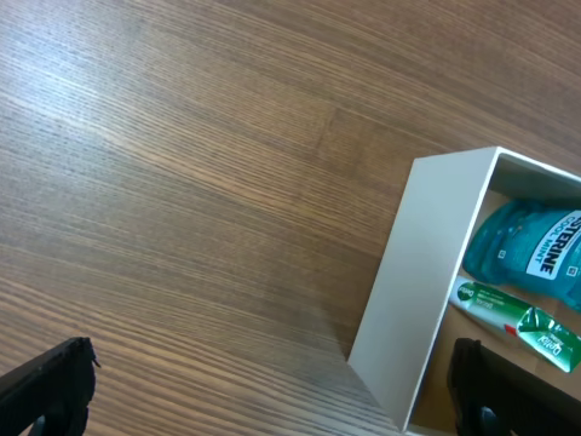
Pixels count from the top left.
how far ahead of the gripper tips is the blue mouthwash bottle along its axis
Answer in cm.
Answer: approx. 13.4cm
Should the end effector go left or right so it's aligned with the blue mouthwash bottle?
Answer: right
